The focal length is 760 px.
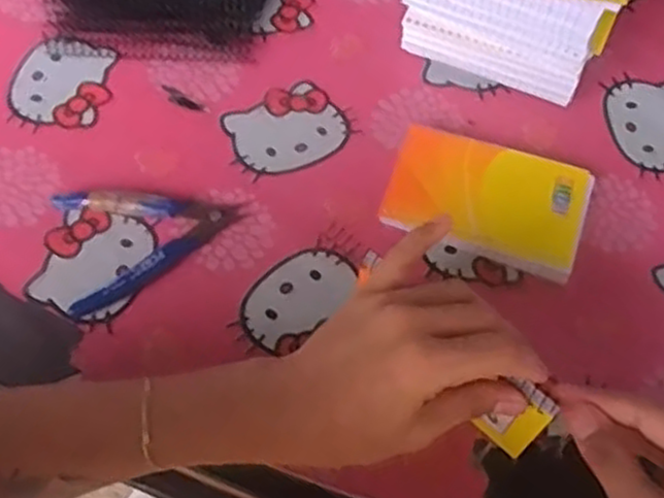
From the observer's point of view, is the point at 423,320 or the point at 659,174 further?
the point at 659,174

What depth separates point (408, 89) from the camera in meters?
0.574

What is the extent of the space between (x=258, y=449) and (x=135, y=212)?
0.218 meters

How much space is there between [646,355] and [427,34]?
0.271 metres

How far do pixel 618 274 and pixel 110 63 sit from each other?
15.67 inches

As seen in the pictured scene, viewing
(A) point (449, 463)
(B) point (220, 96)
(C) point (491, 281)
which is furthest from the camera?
(B) point (220, 96)

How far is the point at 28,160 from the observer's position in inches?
21.49

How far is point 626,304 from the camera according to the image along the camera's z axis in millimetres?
490

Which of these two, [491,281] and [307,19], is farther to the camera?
[307,19]

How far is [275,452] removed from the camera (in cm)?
36.0

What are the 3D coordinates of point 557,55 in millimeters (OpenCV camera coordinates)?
(153, -131, 512)

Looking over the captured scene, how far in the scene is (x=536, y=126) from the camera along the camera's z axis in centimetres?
55.6

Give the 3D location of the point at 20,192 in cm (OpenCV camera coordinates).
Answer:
(-21.2, -3.8, 53.3)

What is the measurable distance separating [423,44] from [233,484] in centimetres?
33.5

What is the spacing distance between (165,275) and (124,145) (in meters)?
0.110

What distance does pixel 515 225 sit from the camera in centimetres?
50.7

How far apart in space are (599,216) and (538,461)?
0.181 metres

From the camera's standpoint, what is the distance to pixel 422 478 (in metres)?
0.447

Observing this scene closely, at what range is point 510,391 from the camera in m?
0.380

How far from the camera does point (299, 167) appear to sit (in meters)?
0.544

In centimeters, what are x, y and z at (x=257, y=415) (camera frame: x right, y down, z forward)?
(-3.5, 8.0, 36.5)

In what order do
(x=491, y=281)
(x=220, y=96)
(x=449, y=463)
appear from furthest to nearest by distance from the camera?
(x=220, y=96), (x=491, y=281), (x=449, y=463)

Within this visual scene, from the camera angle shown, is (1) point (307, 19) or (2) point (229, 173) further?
(1) point (307, 19)
